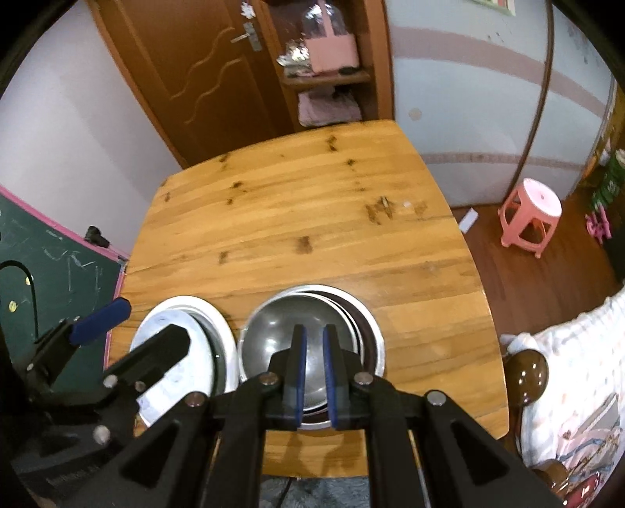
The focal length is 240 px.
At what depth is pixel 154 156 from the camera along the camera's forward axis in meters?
1.143

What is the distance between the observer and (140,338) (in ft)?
0.982

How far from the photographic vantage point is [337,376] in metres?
0.082

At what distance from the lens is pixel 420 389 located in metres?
0.227

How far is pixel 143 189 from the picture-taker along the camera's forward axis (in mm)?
1071

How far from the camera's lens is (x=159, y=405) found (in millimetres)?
254

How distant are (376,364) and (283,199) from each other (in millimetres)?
314

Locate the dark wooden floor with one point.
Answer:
(547, 289)

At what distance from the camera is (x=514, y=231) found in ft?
2.788

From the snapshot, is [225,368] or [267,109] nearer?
[225,368]

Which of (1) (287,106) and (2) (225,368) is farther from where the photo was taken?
(1) (287,106)

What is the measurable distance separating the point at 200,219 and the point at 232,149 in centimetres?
125.2

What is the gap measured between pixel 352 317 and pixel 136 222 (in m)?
1.318

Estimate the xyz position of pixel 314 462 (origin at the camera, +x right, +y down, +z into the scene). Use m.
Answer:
(0.001, 0.222, 0.208)

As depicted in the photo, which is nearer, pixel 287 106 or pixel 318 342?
pixel 318 342

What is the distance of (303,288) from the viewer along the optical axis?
260 millimetres

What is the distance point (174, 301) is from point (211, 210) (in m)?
0.203

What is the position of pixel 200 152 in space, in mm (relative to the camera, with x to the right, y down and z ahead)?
(-784, -810, 1390)
